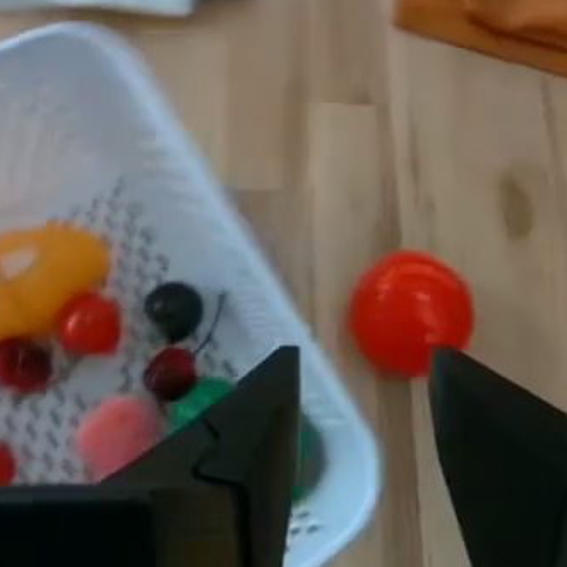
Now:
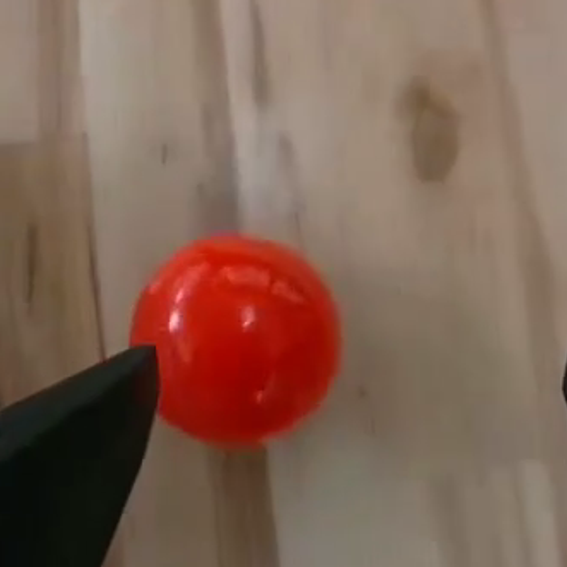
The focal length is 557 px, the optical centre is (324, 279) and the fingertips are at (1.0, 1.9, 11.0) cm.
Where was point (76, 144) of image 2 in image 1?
[305, 195]
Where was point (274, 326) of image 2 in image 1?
[438, 307]
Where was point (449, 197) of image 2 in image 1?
[528, 249]
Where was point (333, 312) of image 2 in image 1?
[470, 305]
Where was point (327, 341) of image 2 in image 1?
[467, 320]
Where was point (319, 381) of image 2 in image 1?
[462, 341]
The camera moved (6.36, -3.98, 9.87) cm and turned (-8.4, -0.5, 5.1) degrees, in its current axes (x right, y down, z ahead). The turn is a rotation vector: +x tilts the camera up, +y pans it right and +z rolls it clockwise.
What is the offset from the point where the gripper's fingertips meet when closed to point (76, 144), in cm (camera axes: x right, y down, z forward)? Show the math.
In image 1: (305, 195)
Lens distortion: small
Without the rotation = (305, 195) rotated by (8.4, 0.5, -5.1) degrees = (298, 111)
Parallax in x = 298 - 76 = 222 px
Pixels from centre = 298 - 324 = -26 px
Depth = (focal length × move right - pixels from centre × move ahead) / parallax = (557 × 6.36 - (-26) × 9.87) / 222 = (3542.52 - (-256.62)) / 222 = 3799.14 / 222 = 17.1 cm
Right of the camera = (x - centre x) × depth / focal length = (76 - 324) × 17.1 / 557 = -7.6 cm
Down from the camera = (y - centre y) × depth / focal length = (144 - 279) × 17.1 / 557 = -4.1 cm
From the fingertips = (right, down, depth) - fingertips = (-7.6, -4.1, 17.1) - (1.0, 1.9, 11.0) = (-8.6, -6.0, 6.1) cm
Between the fingers? no
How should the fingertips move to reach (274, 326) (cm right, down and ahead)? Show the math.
In image 1: (438, 307)
Lens distortion: small
Without the rotation = (438, 307) rotated by (8.4, 0.5, -5.1) degrees = (442, 215)
Parallax in x = 442 - 274 = 168 px
Pixels from centre = 442 - 324 = 118 px
Depth = (focal length × move right - pixels from centre × move ahead) / parallax = (557 × 6.36 - 118 × 9.87) / 168 = (3542.52 - 1164.66) / 168 = 2377.86 / 168 = 14.2 cm
Right of the camera = (x - centre x) × depth / focal length = (274 - 324) × 14.2 / 557 = -1.3 cm
Down from the camera = (y - centre y) × depth / focal length = (326 - 279) × 14.2 / 557 = 1.2 cm
From the fingertips = (right, down, depth) - fingertips = (-1.3, 1.2, 14.2) - (1.0, 1.9, 11.0) = (-2.3, -0.7, 3.2) cm
Between the fingers? no
